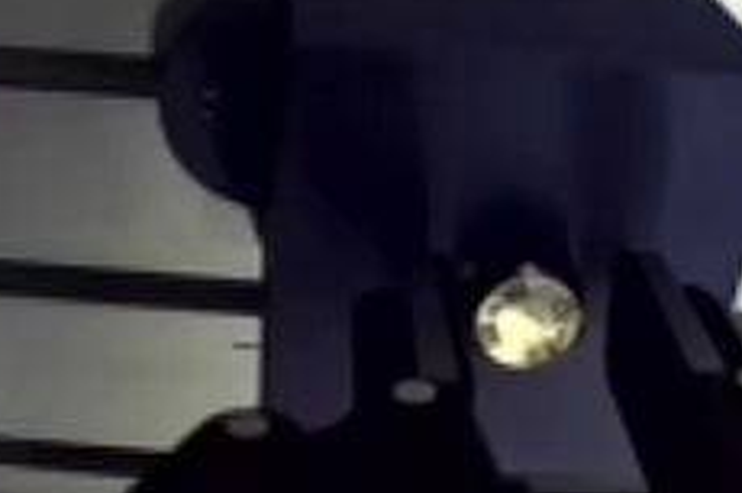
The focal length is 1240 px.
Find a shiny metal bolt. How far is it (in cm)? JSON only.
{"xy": [530, 317], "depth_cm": 17.7}
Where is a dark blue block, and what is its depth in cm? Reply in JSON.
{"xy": [537, 101], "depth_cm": 16.9}
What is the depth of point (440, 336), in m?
0.153
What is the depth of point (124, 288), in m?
0.272
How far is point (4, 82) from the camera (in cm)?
24.7
